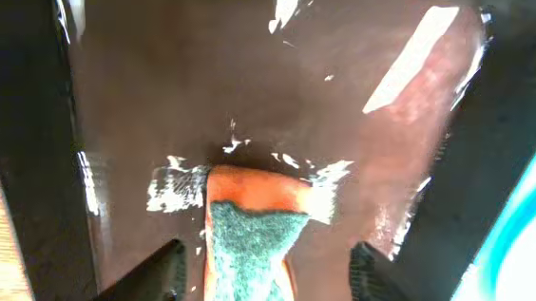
The axial distance from the jaws to the sponge seen at [254, 231] is 1.2 inches.
Relative to the jaws, the side-to-side position of the sponge seen at [254, 231] is 0.2 inches to the left.
